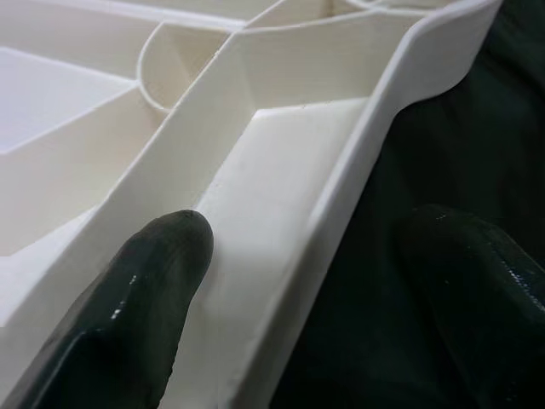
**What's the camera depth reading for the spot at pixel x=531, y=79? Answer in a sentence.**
The spot at pixel x=531, y=79 sits about 13.0 centimetres away.

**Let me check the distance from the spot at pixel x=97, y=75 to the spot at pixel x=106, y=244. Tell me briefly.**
Around 11.1 centimetres.

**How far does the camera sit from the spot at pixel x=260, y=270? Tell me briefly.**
10.7 centimetres from the camera.

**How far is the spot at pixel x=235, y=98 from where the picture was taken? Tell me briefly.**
13.6 centimetres from the camera.

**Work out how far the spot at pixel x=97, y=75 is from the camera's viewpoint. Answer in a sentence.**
It's about 16.7 centimetres away.

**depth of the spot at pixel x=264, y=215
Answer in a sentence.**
The camera is 11.9 centimetres from the spot at pixel x=264, y=215.

